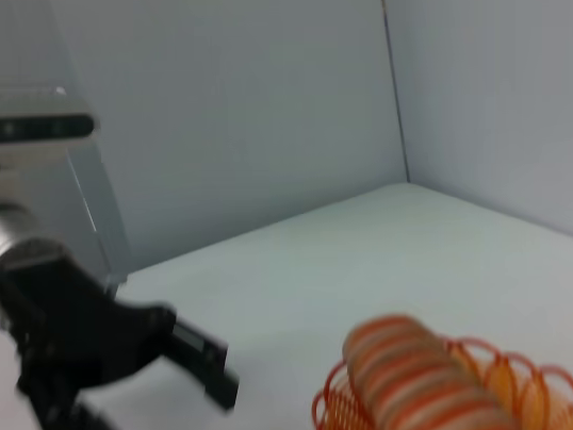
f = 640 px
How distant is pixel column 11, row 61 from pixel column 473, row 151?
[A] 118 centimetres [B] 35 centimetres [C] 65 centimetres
C
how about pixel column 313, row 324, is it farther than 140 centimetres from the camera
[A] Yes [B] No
B
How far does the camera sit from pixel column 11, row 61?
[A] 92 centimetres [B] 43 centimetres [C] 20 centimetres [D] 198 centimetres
A
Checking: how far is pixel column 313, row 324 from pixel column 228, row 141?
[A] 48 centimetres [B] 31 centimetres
B
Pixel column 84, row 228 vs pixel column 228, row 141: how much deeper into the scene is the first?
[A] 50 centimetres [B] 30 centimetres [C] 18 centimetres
B
